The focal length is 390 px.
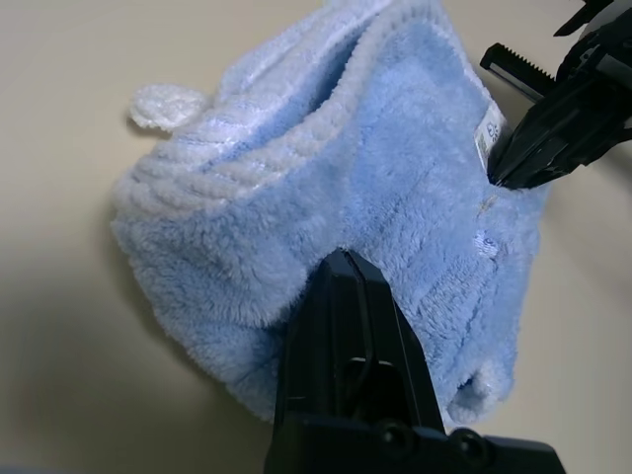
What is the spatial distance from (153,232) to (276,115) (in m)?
0.053

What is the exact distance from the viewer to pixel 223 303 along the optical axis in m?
0.101

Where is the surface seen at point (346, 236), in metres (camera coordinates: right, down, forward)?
(0.010, -0.001, 0.127)

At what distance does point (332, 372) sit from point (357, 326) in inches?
0.51

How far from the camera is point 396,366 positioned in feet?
0.256

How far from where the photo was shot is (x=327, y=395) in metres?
0.074

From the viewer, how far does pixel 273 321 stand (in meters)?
0.103

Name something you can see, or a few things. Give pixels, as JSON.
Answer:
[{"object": "towel", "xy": [434, 168]}]

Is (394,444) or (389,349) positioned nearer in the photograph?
(394,444)

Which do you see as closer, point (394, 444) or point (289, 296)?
point (394, 444)

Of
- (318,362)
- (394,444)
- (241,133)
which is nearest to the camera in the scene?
(394,444)

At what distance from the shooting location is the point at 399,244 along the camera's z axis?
129 mm

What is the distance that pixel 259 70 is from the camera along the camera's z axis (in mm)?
131

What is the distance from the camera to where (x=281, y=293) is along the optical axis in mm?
103

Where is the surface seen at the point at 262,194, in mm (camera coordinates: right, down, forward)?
(-14, -12, 102)

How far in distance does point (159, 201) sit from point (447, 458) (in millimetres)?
86

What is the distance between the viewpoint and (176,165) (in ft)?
0.350
